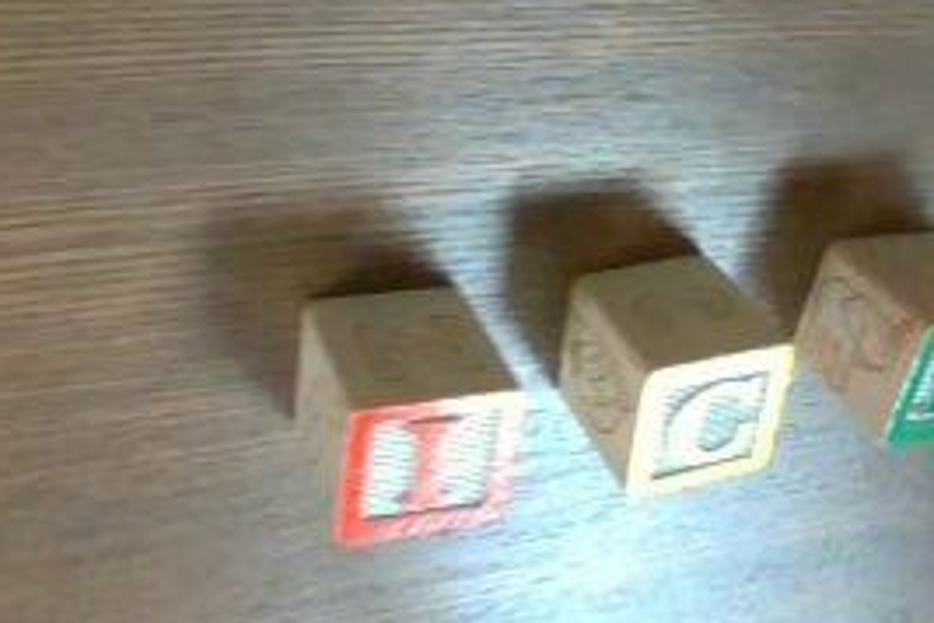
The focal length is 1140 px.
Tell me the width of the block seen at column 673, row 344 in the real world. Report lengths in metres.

That'd be about 0.043 metres.

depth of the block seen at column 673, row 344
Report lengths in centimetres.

The block seen at column 673, row 344 sits about 20.0 centimetres away.

